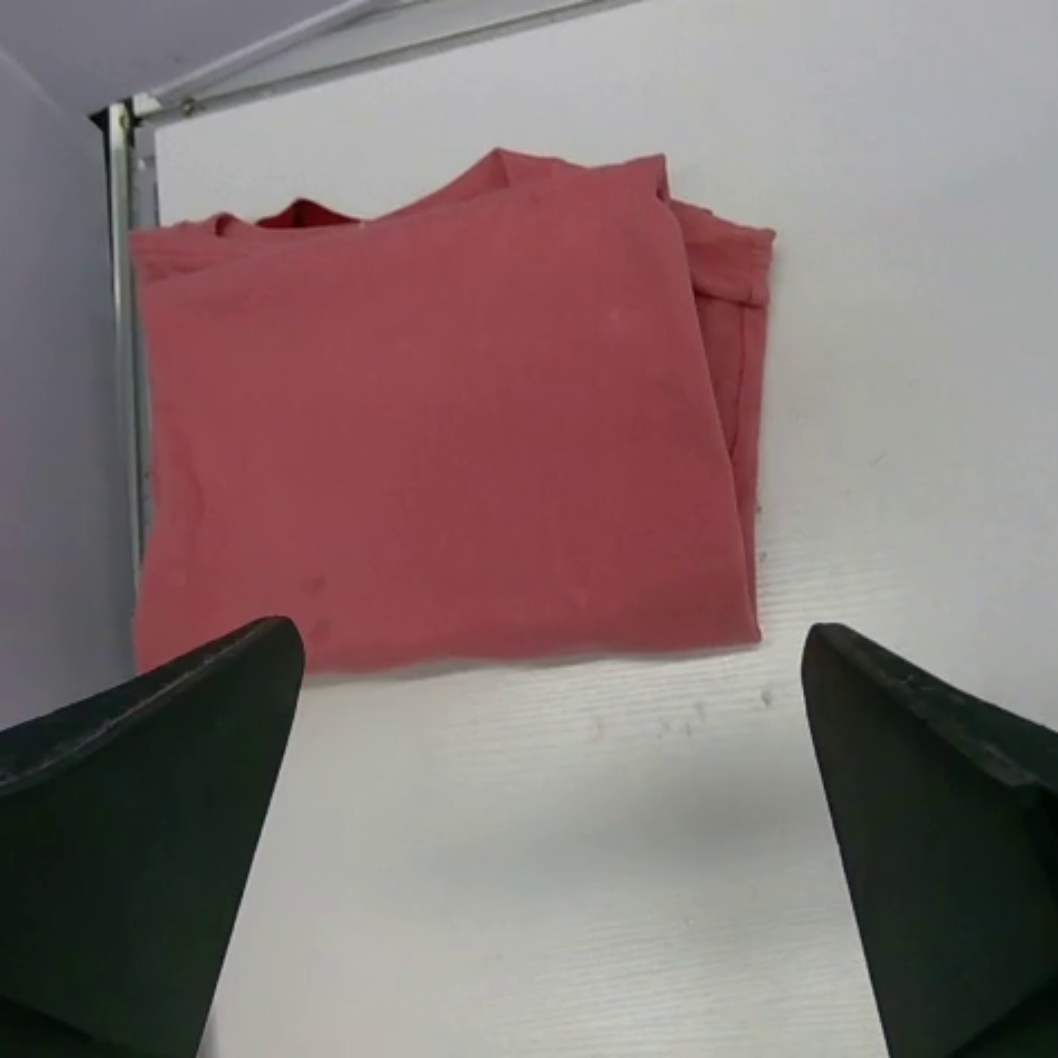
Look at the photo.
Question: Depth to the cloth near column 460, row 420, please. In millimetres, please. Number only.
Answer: 372

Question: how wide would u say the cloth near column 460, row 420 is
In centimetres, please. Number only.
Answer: 28.5

